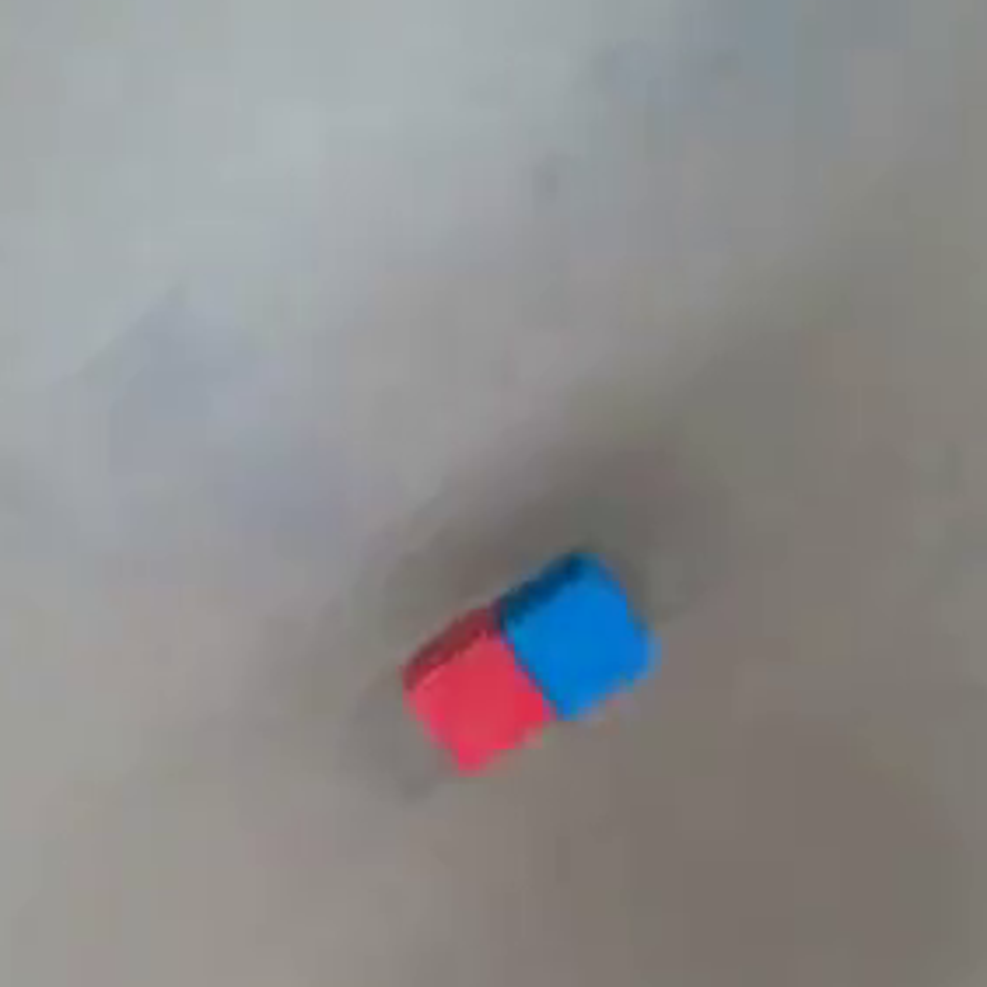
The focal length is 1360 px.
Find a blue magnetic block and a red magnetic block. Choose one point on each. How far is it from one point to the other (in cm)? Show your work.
Blue magnetic block: at (579, 638), depth ≈ 41.3 cm
Red magnetic block: at (470, 691), depth ≈ 41.6 cm
Difference across the image ≈ 3.7 cm
Depth difference = 41.6 − 41.3 = 0.3 cm
Total distance = √(difference across the image² + depth difference²) = √(3.7² + 0.3²) = 3.7 cm
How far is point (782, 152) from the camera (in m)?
0.403
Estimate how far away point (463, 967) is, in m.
0.483
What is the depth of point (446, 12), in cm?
38.8
